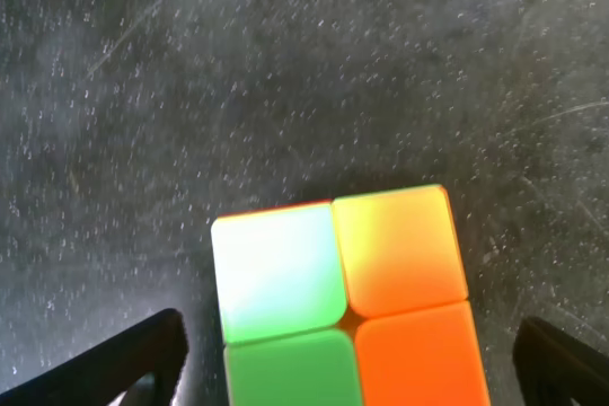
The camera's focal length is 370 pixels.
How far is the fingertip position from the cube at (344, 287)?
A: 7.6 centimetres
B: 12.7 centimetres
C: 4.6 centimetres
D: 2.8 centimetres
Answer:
D
